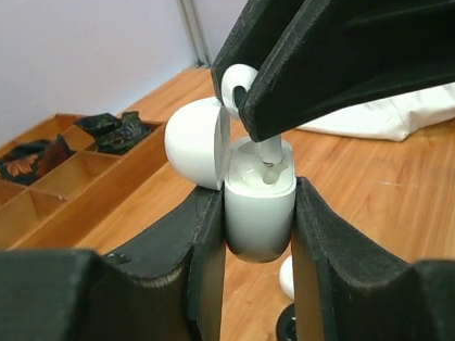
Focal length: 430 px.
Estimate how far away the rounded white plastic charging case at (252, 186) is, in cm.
12.1
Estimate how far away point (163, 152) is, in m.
0.593
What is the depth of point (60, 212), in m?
0.459
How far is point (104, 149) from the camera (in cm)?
56.5
